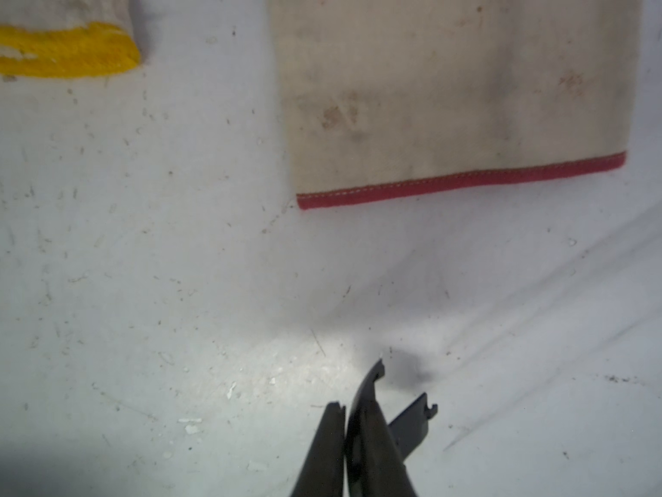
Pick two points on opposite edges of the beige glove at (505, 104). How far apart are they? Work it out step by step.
Actual size ≈ 13.3 cm
Opposite edges: (280, 104), (634, 104)
Apparent size = 634 − 280 = 354 px
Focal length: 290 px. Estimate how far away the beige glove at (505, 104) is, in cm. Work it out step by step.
Distance from the camera = focal length × actual size ÷ apparent size = 290 × 13.3 ÷ 354 = 10.9 cm
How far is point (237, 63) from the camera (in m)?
0.114
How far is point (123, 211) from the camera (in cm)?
12.2
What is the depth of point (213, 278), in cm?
12.7
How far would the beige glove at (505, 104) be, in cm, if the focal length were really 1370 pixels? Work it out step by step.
Distance from the camera = focal length × actual size ÷ apparent size = 1370 × 13.3 ÷ 354 = 51.5 cm
